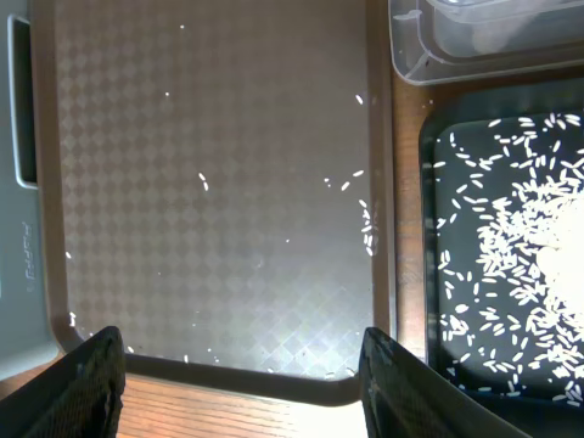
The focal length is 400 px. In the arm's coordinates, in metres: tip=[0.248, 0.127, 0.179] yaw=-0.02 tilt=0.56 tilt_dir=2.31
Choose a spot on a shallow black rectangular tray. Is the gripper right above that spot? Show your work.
Shallow black rectangular tray: pixel (566, 96)
Spot straight below the gripper: (347, 260)
Offset right in the picture ≈ 0.116 m
Offset up in the picture ≈ 0.098 m
Picture right, in the arm's axes = (cos(yaw), sin(yaw)) = (cos(-0.02), sin(-0.02)) = (1.000, -0.020)
Picture up, in the arm's axes = (-sin(yaw), cos(yaw)) = (0.020, 1.000)
Move = offset right × picture right + offset up × picture up = 0.116 × (1.000, -0.020) + 0.098 × (0.020, 1.000) = (0.118, 0.096) m
Target = tip + move = (0.248, 0.127) + (0.118, 0.096) = (0.366, 0.223) m
Distance to move = √(0.118² + 0.096²) = 0.152 m
Lined up (within 0.02 m)? 0.152 ≥ 0.02, so no
